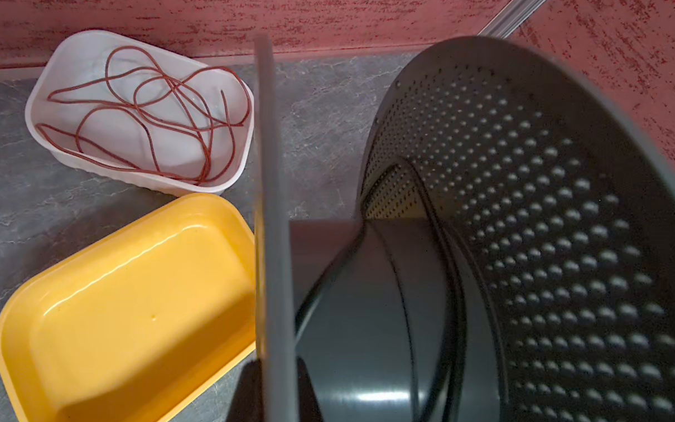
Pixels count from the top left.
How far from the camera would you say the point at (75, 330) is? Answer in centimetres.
Around 36 cm
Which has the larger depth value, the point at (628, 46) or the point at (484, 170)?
The point at (628, 46)
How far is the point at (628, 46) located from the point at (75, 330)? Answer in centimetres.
Around 86 cm
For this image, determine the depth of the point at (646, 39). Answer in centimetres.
Around 64 cm
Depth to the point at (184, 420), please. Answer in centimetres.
Around 39 cm
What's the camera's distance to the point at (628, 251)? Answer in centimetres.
Around 8 cm
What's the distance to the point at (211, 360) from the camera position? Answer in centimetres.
Around 41 cm
